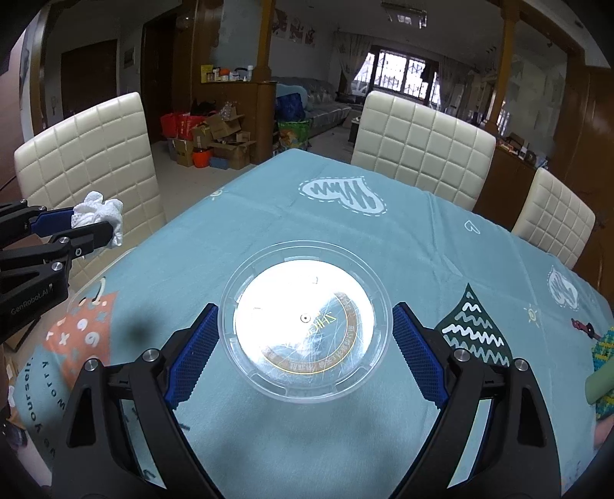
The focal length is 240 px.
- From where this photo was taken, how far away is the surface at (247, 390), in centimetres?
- 17.1 centimetres
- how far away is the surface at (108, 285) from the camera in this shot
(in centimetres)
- 21.8 centimetres
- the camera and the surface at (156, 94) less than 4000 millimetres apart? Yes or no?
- yes
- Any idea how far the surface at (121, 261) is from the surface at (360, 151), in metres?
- 0.623 metres
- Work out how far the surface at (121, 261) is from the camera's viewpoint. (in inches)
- 9.9 inches
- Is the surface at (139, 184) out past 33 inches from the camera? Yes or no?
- no
